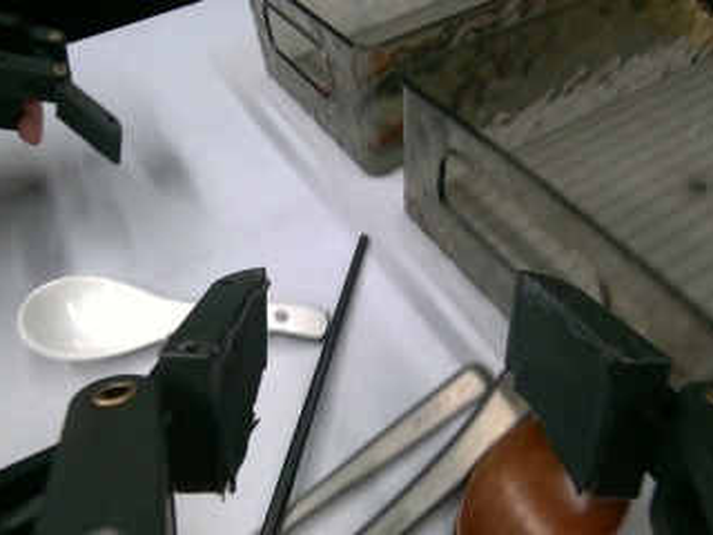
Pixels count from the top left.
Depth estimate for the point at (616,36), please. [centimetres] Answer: About 25.6 centimeters.
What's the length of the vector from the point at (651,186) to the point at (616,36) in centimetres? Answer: About 8.1 centimeters.
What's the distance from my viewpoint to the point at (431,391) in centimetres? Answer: About 19.1 centimeters.
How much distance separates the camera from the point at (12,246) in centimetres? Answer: About 26.7 centimeters.
